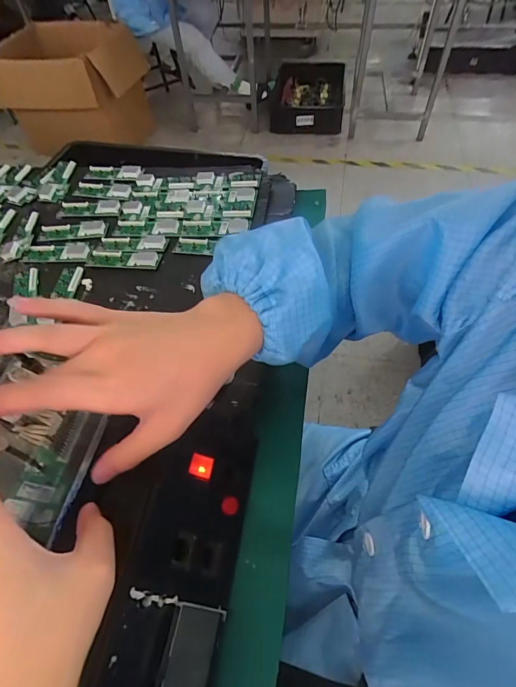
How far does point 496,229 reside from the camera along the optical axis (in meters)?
0.25

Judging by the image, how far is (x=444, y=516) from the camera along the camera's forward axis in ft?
0.65

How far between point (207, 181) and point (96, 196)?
187 millimetres

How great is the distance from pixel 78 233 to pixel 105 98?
1690 mm

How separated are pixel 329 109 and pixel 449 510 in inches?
98.06

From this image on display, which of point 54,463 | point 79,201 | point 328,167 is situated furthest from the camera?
point 328,167

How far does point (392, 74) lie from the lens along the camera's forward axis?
233.9 centimetres

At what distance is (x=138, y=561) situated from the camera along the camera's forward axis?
260 millimetres

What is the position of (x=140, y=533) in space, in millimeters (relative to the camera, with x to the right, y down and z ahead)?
(-83, 135, 270)

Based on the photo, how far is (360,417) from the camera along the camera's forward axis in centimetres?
124.6

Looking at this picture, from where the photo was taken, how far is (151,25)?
2190mm

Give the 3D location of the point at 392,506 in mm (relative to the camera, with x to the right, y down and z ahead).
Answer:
(111, 134, 315)

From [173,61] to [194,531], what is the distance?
8.684ft

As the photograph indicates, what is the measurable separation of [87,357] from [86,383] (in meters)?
0.02

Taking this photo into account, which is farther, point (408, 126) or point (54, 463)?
point (408, 126)

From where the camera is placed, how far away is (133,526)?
0.27 metres

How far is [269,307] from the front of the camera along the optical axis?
10.50 inches

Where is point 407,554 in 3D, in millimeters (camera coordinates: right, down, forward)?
(102, 144, 261)

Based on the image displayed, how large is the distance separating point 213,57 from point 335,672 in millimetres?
2507

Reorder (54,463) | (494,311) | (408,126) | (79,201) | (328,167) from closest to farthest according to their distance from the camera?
(494,311) → (54,463) → (79,201) → (328,167) → (408,126)

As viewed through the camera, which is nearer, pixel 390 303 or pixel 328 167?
pixel 390 303

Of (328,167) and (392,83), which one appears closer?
(328,167)

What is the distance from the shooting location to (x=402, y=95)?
2372 mm
